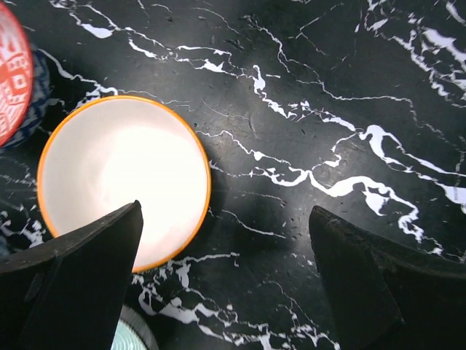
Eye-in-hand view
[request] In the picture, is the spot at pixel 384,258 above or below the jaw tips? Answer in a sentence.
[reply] The spot at pixel 384,258 appears below the jaw tips in the picture.
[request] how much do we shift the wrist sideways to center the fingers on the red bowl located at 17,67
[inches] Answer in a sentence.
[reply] To be in line with the red bowl located at 17,67, the fingertips should slide 6.6 inches to the left.
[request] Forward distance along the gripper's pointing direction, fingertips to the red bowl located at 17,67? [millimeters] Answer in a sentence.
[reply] The forward offset of the red bowl located at 17,67 from the gripper's fingertips along the approach axis is 127 millimeters.
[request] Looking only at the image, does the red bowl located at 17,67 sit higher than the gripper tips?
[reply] Yes.
